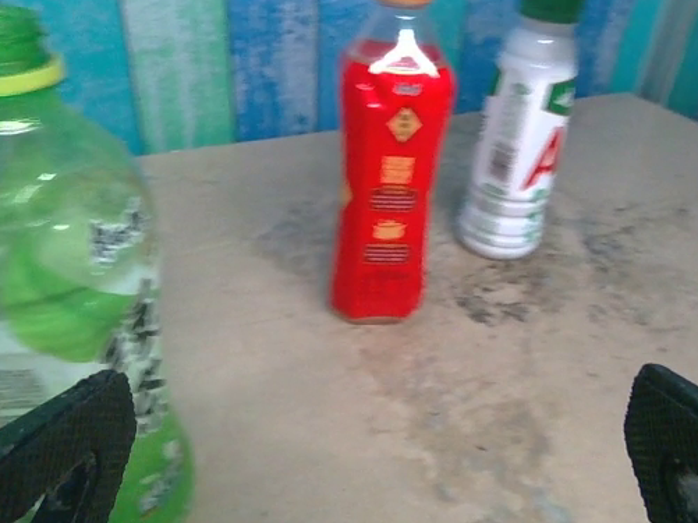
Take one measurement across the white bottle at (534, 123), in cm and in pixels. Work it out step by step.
Physical size ≈ 5.7 cm
Endpoints: (484, 112), (564, 130)
Size in pixels = sqrt((564 - 484)^2 + (130 - 112)^2) = 82 px
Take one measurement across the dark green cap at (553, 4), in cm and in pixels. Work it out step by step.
Physical size ≈ 3.8 cm
Endpoints: (521, 2), (582, 6)
Size in pixels = sqrt((582 - 521)^2 + (6 - 2)^2) = 61 px
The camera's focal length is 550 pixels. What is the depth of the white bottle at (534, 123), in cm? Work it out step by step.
Distance = focal length * physical size / size in pixels = 550 * 5.7 / 82 = 38.2 cm
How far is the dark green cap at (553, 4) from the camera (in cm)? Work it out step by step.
Distance = focal length * physical size / size in pixels = 550 * 3.8 / 61 = 34.3 cm
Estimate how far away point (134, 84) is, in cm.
52.2
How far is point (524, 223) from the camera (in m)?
0.41
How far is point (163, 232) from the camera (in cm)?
43.2
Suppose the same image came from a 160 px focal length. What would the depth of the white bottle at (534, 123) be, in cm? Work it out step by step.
Distance = focal length * physical size / size in pixels = 160 * 5.7 / 82 = 11.1 cm
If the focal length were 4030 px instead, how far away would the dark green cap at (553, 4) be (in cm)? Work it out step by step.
Distance = focal length * physical size / size in pixels = 4030 * 3.8 / 61 = 251.0 cm
